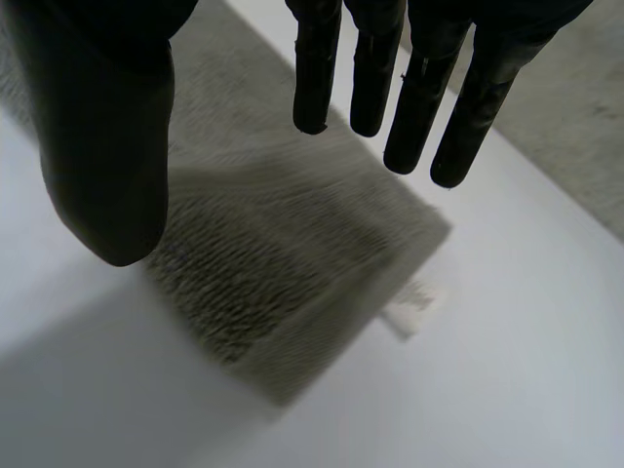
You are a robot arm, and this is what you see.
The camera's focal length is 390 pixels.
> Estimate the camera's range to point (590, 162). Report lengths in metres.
0.54 m
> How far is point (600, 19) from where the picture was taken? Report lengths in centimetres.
49 cm
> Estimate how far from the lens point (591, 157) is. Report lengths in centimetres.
54 cm
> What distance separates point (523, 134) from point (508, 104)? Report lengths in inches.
2 in
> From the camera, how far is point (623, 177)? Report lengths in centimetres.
52 cm
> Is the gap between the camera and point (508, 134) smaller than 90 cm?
Yes
